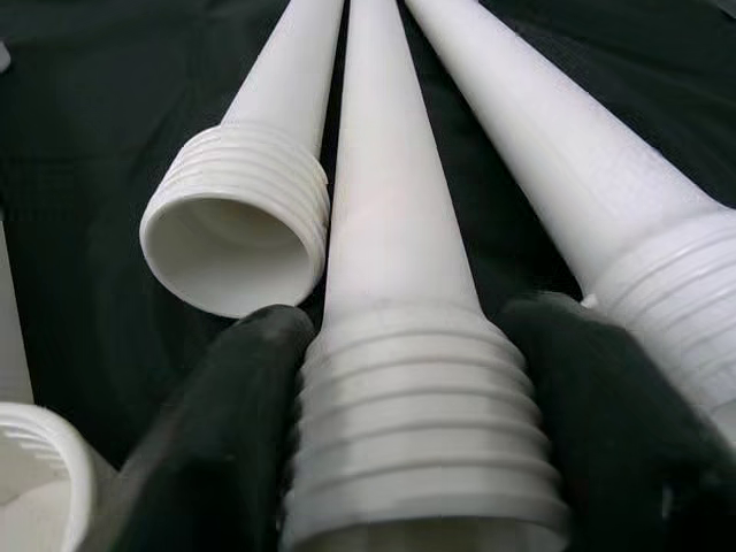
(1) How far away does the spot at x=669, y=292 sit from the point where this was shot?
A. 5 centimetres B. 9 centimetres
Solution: B
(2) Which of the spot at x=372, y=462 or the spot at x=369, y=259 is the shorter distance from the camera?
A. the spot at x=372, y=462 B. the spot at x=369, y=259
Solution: A
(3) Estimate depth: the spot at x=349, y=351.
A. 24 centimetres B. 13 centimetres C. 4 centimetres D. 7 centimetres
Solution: D
